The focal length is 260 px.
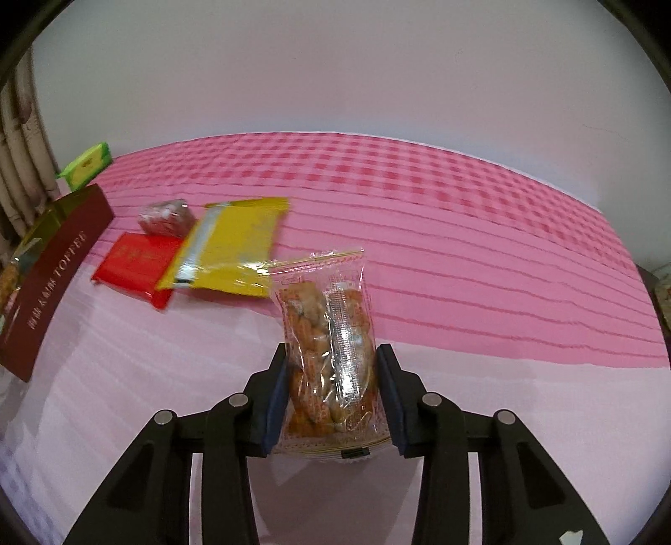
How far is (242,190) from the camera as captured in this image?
0.226 m

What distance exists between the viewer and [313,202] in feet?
0.687

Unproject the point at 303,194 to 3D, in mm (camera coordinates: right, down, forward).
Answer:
(-26, -78, 217)

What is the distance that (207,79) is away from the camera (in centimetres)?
27.3

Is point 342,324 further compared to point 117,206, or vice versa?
point 117,206

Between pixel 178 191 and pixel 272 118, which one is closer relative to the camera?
pixel 178 191

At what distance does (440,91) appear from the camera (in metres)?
0.245

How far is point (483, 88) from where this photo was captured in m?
0.220

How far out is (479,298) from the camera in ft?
0.488

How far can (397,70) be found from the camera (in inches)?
9.39

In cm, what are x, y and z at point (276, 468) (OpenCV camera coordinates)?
(-2.5, 8.2, 9.2)

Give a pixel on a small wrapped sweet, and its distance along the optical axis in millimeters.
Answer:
(166, 216), 161 millimeters

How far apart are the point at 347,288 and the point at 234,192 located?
0.171m

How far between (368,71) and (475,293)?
11.83 inches

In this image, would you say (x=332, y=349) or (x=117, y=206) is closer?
(x=332, y=349)

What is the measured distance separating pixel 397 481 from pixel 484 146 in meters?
0.388

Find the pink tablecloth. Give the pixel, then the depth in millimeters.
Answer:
[461, 260], 169 millimeters

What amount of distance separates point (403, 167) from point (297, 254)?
0.549 feet

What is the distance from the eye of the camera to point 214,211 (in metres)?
0.171

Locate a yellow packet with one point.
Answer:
(235, 247)

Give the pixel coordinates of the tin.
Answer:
(50, 276)

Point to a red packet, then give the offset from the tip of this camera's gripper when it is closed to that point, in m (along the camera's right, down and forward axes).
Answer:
(134, 260), offset (-0.155, -0.054, 0.026)
